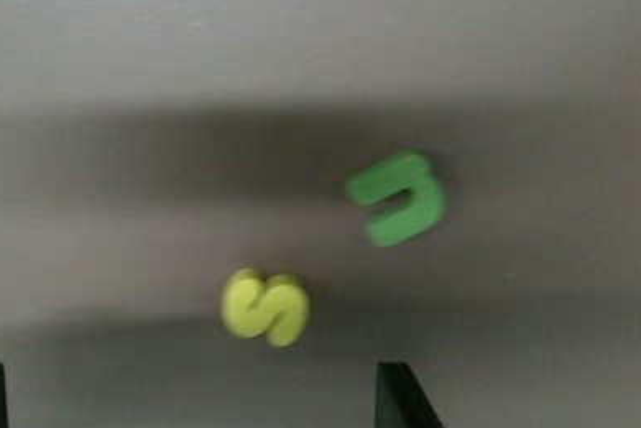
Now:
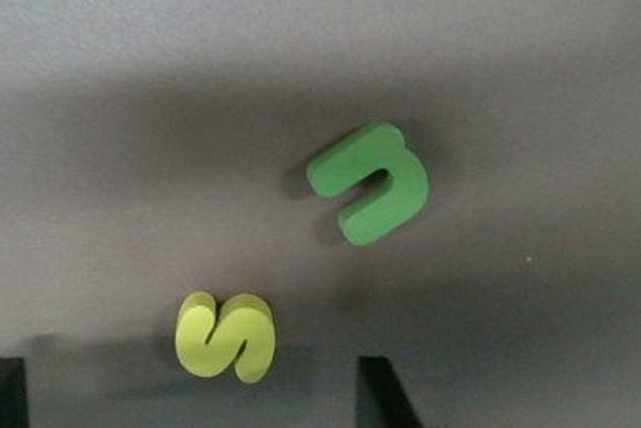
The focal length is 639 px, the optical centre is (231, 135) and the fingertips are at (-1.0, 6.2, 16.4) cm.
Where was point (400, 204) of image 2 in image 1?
[418, 219]
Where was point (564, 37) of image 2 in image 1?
[560, 102]
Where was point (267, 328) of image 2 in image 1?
[302, 302]
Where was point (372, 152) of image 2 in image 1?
[401, 175]
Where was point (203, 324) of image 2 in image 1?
[247, 294]
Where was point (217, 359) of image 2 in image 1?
[257, 324]
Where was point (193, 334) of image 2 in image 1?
[237, 302]
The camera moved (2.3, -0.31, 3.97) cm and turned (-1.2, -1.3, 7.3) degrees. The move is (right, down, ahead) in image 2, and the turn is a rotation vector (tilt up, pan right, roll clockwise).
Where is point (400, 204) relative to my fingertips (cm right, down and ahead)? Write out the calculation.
Same point in image 1: (418, 219)
Lens distortion: small
Corrected for the turn = (418, 219) rotated by (1.2, 1.3, -7.3) degrees = (442, 181)
Disparity in x = 442 - 400 = 42 px
Pixels from centre = 442 - 231 = 211 px
Depth = (focal length * move right - pixels from centre * move ahead) / disparity = (639 * 2.3 - 211 * 3.97) / 42 = (1469.7 - 837.67) / 42 = 632.03 / 42 = 15.0 cm
Right of the camera = (x - centre x) * depth / focal length = (400 - 231) * 15.0 / 639 = 4.0 cm
Down from the camera = (y - centre y) * depth / focal length = (204 - 135) * 15.0 / 639 = 1.6 cm
Offset = (right, down, depth) - fingertips = (4.0, 1.6, 15.0) - (-1.0, 6.2, 16.4) = (5.0, -4.6, -1.4) cm
If I closed now, would that point be between the fingertips? no
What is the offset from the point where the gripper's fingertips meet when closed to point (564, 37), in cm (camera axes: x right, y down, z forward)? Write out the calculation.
Same point in image 1: (560, 102)
Lens distortion: small
Corrected for the turn = (560, 102) rotated by (1.2, 1.3, -7.3) degrees = (571, 45)
Disparity in y = 45 - 37 = 8 px, too small to triangulate
Depth by eye: about 15.2 cm
Right of the camera = (x - centre x) * depth / focal length = (564 - 231) * 15.2 / 639 = 7.9 cm
Down from the camera = (y - centre y) * depth / focal length = (37 - 135) * 15.2 / 639 = -2.3 cm
Offset = (right, down, depth) - fingertips = (7.9, -2.3, 15.2) - (-1.0, 6.2, 16.4) = (8.9, -8.5, -1.2) cm
If I closed now, would that point be between the fingertips? no
